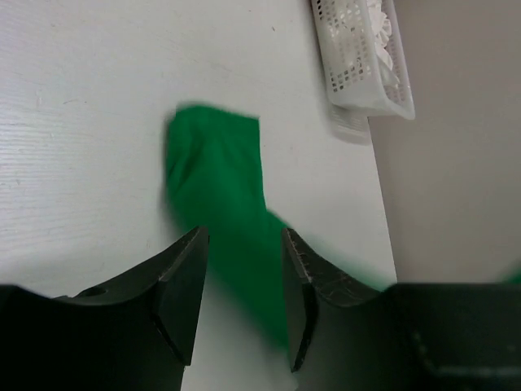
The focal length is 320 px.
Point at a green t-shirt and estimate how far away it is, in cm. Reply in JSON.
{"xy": [216, 170], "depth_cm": 31.1}
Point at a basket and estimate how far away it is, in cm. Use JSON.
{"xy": [357, 81], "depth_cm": 53.7}
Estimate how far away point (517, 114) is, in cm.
62.3
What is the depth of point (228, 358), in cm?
29.7
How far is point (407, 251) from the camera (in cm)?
76.9
